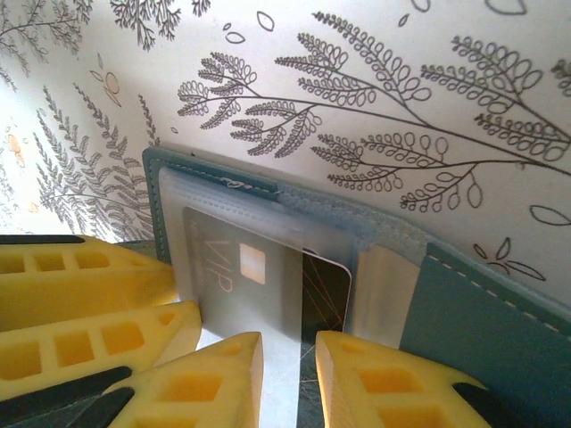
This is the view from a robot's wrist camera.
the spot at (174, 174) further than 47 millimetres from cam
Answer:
Yes
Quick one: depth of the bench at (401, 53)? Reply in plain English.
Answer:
Along the camera's viewing axis, the bench at (401, 53) is 6.6 centimetres out.
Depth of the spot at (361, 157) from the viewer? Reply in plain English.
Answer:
The range from the camera to the spot at (361, 157) is 7.8 centimetres.
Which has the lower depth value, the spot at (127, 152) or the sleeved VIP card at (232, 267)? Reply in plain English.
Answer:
Measured from the camera, the closer of the spot at (127, 152) and the sleeved VIP card at (232, 267) is the sleeved VIP card at (232, 267).
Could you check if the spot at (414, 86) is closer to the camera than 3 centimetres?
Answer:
No
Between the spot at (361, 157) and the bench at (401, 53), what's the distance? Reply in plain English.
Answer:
The distance of the spot at (361, 157) from the bench at (401, 53) is about 2.2 centimetres.
